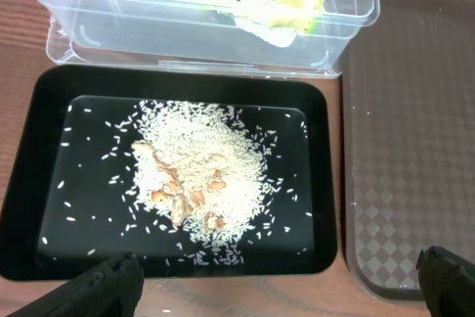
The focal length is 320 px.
Query: What's the distance between the gripper's fingertips and the brown tray located at (462,178)? Roughly is fine.
Result: It's 35 centimeters.
Query: What's the distance between the gripper's fingertips and the black tray located at (106,90)? Roughly is fine.
Result: It's 30 centimeters.
